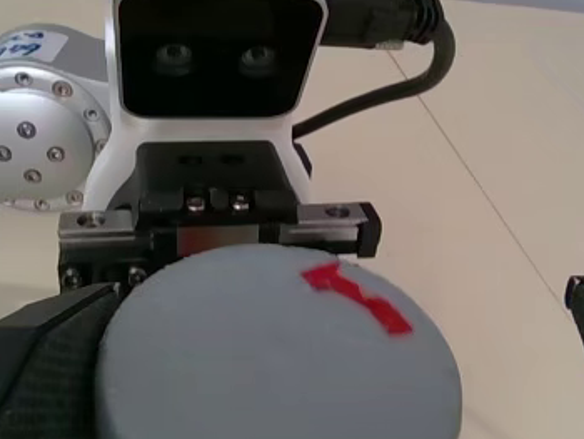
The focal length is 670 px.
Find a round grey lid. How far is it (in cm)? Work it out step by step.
Location: (281, 426)
Edge pixels: (97, 406), (459, 406)
Size in pixels = 459 - 97 = 362 px
Physical size ~ 4.5 cm
Depth = focal length * physical size / size in pixels = 670 * 4.5 / 362 = 8.3 cm
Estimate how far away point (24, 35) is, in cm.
22.4
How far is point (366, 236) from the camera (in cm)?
16.3
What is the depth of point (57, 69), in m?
0.21
